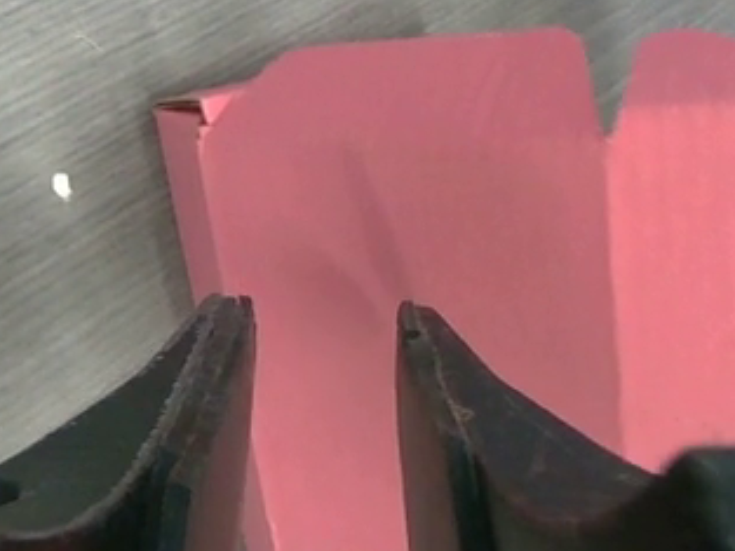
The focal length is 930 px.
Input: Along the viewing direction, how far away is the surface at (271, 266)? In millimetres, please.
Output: Roughly 178 mm from the viewpoint.
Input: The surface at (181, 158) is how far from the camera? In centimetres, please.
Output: 18.8 cm.
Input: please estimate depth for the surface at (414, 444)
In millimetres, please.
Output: The depth is 107 mm.
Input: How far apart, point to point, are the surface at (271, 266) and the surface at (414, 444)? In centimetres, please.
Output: The distance is about 7.8 cm.
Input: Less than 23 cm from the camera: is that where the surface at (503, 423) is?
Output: yes
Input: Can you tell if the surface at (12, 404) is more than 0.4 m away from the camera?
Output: no
